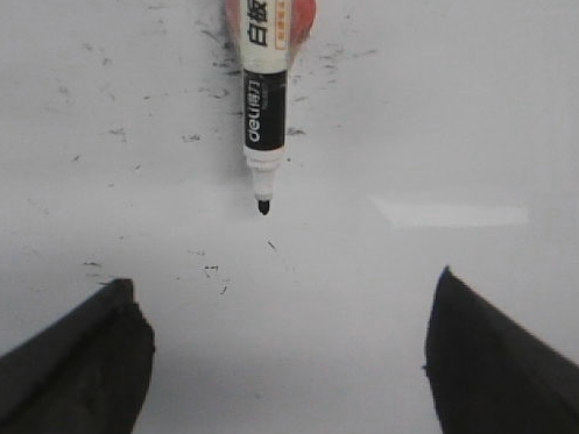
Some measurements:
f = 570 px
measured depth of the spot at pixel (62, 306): 254 mm
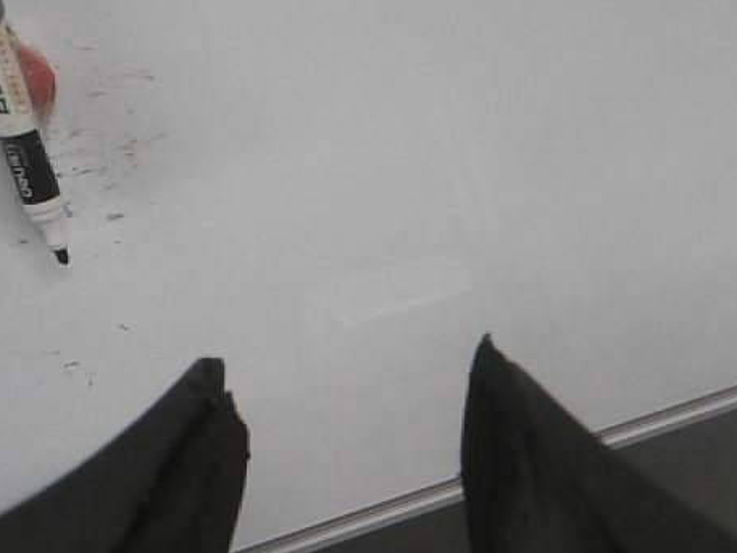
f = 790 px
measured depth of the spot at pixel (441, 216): 373 mm
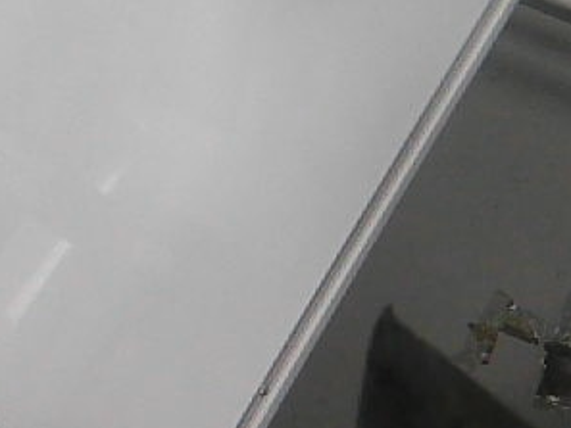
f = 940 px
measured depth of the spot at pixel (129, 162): 358 mm
